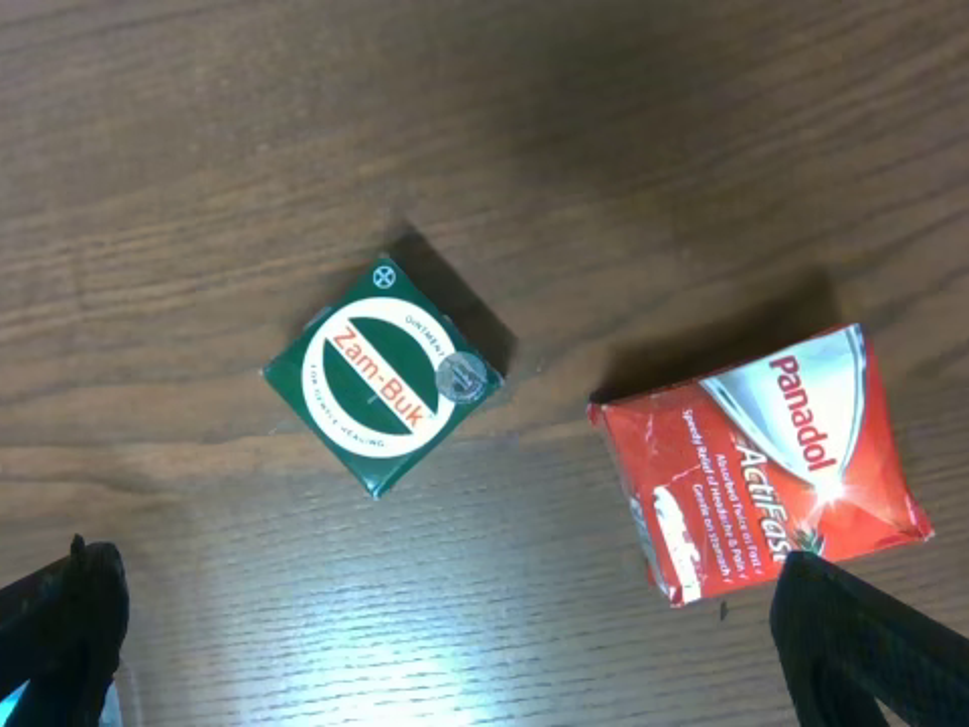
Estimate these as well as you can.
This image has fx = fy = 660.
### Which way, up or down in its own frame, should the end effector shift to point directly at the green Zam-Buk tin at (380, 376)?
Down.

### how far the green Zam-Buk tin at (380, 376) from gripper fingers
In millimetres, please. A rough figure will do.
Roughly 141 mm.

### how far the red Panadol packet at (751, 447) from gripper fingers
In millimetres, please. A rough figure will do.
Roughly 148 mm.

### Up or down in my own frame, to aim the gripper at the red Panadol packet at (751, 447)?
Down.

